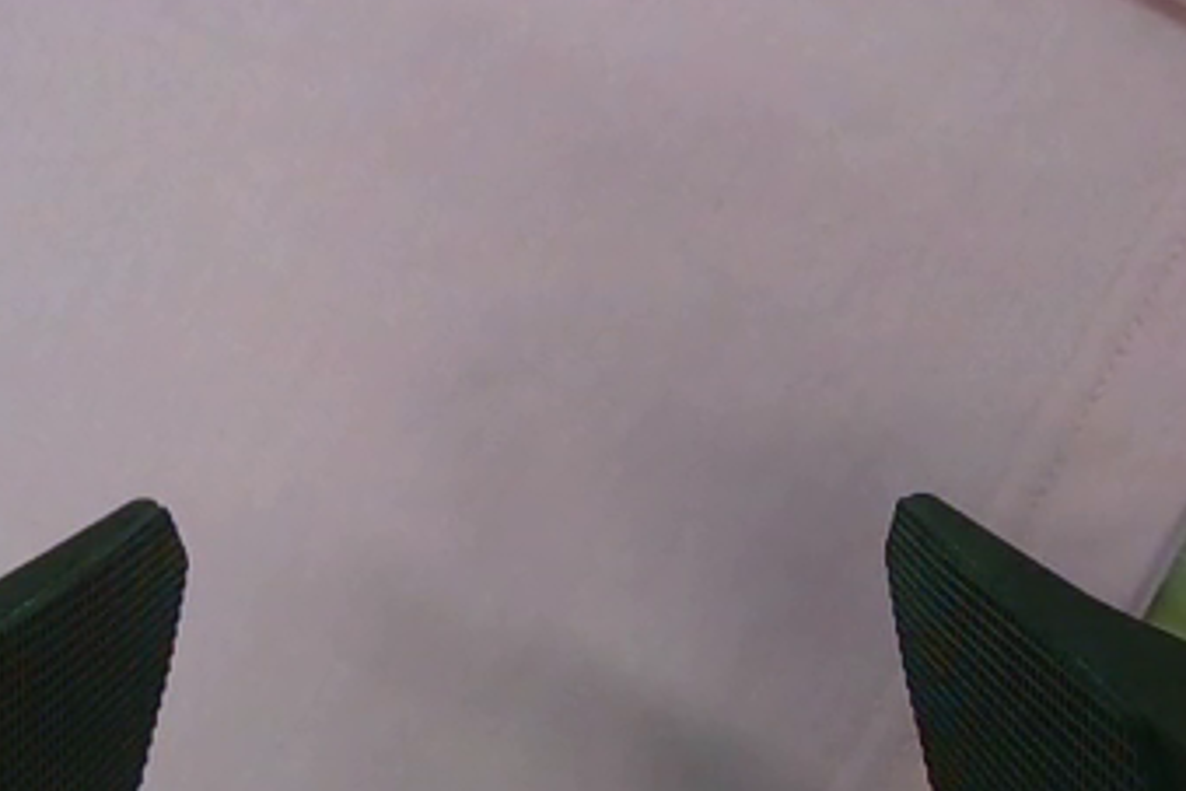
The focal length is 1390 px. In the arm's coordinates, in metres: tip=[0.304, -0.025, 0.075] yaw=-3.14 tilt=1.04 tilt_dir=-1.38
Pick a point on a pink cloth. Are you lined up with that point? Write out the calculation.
Pink cloth: pixel (99, 26)
Spot straight below the gripper: (673, 535)
Error right in the image: about -0.106 m
Error up in the image: about 0.093 m
Image right, in the arm's axes = (cos(yaw), sin(yaw)) = (cos(-3.14), sin(-3.14)) = (-1.000, -0.002)
Image up, in the arm's axes = (-sin(yaw), cos(yaw)) = (0.002, -1.000)
Move = error right * image right + error up * image up = -0.106 * (-1.000, -0.002) + 0.093 * (0.002, -1.000) = (0.106, -0.093) m
Target = tip + move = (0.304, -0.025) + (0.106, -0.093) = (0.410, -0.118) m
Length of the move = sqrt(0.106^2 + (-0.093)^2) = 0.141 m
Lined up (within 0.02 m)? 0.141 >= 0.02, so no
